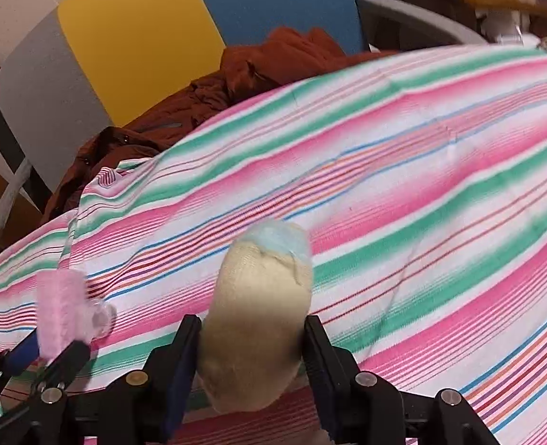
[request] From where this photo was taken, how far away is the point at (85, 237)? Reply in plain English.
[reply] The point at (85, 237) has a depth from the camera of 23.3 cm.
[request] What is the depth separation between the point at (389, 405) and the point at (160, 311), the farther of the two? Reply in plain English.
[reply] The range offset of the point at (160, 311) beyond the point at (389, 405) is 12.0 cm.
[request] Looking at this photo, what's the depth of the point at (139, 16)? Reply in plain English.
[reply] The point at (139, 16) lies at roughly 55.8 cm from the camera.
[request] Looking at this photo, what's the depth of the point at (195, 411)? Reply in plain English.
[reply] In camera coordinates, the point at (195, 411) has a depth of 13.3 cm.
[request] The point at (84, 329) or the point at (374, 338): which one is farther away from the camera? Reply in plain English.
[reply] For the point at (84, 329) versus the point at (374, 338), the deeper object is the point at (84, 329).
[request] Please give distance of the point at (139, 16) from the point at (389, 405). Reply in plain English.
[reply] The point at (139, 16) and the point at (389, 405) are 84.4 cm apart.
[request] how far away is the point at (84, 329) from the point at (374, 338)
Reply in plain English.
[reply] Taking depth into account, the point at (374, 338) and the point at (84, 329) are 18.3 cm apart.
